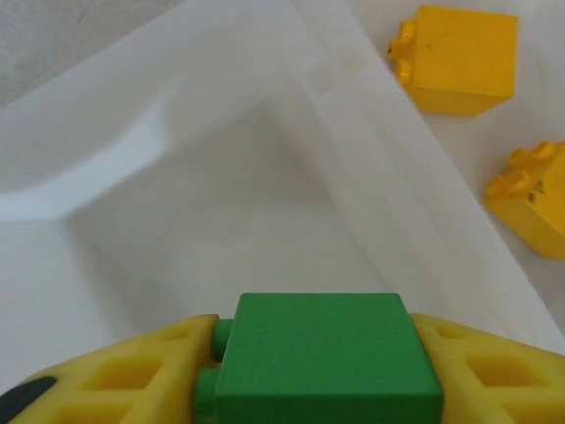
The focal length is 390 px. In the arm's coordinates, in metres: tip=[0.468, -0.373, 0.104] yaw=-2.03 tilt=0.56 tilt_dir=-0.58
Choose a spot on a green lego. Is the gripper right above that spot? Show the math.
Green lego: pixel (324, 371)
Where the gripper would land: (311, 335)
Error right in the image ≈ 0.000 m
Error up in the image ≈ 0.001 m
Image right, in the arm's axes = (cos(yaw), sin(yaw)) = (cos(-2.03), sin(-2.03)) = (-0.443, -0.896)
Image up, in the arm's axes = (-sin(yaw), cos(yaw)) = (0.896, -0.443)
Move = error right × image right + error up × image up = 0.000 × (-0.443, -0.896) + 0.001 × (0.896, -0.443) = (0.001, 0.000) m
New position = tip + move = (0.468, -0.373) + (0.001, 0.000) = (0.469, -0.373) m
Distance to move = √(0.001² + 0.000²) = 0.001 m
Lined up (within 0.02 m)? 0.001 < 0.02, so yes
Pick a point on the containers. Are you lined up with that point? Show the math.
Containers: pixel (393, 149)
Where the gripper would land: (311, 335)
Error right in the image ≈ 0.019 m
Error up in the image ≈ 0.044 m
Image right, in the arm's axes = (cos(yaw), sin(yaw)) = (cos(-2.03), sin(-2.03)) = (-0.443, -0.896)
Image up, in the arm's axes = (-sin(yaw), cos(yaw)) = (0.896, -0.443)
Move = error right × image right + error up × image up = 0.019 × (-0.443, -0.896) + 0.044 × (0.896, -0.443) = (0.031, -0.037) m
New position = tip + move = (0.468, -0.373) + (0.031, -0.037) = (0.499, -0.410) m
Distance to move = √(0.031² + (-0.037)²) = 0.048 m
Lined up (within 0.02 m)? 0.048 ≥ 0.02, so no
